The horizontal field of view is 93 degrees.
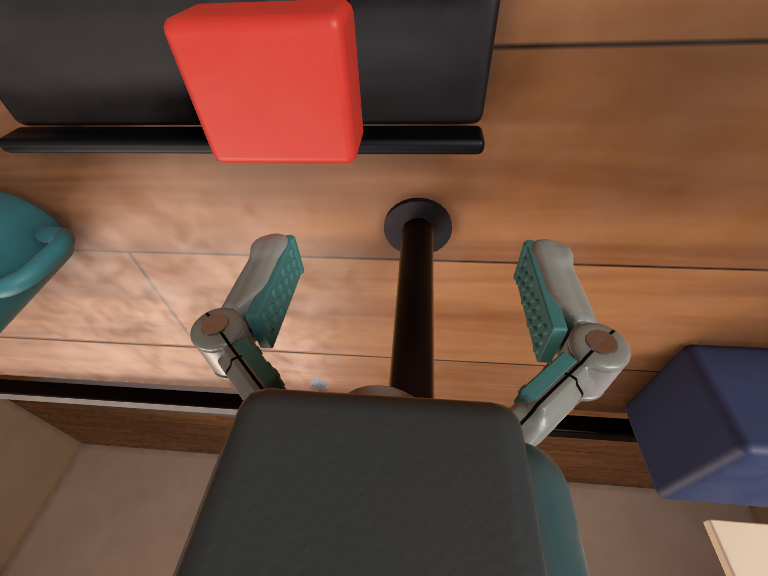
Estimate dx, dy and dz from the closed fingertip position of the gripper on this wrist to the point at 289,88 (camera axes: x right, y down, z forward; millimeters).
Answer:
(-40, -58, 8)

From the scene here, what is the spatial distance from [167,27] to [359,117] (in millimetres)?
69

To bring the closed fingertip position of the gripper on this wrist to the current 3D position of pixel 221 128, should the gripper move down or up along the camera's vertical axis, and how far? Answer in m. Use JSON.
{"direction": "up", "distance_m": 0.050}

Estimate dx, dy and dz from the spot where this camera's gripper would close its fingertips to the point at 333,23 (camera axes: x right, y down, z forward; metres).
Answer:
(-0.023, -0.070, -0.006)

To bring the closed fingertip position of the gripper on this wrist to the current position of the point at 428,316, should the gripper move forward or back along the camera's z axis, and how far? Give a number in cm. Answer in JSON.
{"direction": "forward", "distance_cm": 6.1}

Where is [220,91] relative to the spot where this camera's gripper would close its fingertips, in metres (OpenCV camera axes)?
(-0.065, -0.059, 0.011)

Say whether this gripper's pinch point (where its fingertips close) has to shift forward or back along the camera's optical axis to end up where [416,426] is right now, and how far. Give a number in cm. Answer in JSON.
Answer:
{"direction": "back", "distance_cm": 8.2}

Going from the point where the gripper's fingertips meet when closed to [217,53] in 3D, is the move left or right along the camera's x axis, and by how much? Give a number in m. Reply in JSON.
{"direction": "left", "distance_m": 0.062}

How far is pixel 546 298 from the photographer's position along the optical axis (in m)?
0.094

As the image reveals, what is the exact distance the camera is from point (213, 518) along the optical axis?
33 mm

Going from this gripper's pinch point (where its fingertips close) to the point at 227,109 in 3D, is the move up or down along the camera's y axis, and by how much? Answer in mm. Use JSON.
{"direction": "up", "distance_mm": 54}

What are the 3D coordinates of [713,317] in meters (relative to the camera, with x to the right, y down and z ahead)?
(0.250, 0.022, 0.279)

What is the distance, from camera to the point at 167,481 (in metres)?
3.564

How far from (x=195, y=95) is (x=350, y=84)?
5.6cm

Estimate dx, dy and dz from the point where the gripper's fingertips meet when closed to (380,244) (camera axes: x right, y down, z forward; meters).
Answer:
(-0.010, -0.019, 0.135)

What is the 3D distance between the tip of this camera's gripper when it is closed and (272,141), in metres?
0.072

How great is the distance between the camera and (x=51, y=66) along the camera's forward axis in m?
0.175

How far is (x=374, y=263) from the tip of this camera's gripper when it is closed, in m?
0.150

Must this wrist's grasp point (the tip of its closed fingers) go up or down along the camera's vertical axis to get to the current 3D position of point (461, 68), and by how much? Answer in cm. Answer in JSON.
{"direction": "up", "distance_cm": 8.5}

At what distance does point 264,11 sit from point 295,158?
4.7cm
